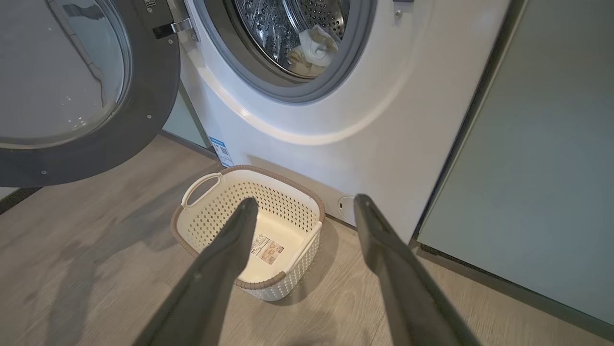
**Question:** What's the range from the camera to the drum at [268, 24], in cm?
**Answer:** 58.3 centimetres

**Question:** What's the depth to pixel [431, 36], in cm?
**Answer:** 22.8 centimetres

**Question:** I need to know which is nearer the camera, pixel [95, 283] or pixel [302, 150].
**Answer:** pixel [302, 150]

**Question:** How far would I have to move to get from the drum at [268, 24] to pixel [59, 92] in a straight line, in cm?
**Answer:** 45.3 centimetres

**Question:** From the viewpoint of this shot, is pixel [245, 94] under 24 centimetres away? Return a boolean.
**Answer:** false

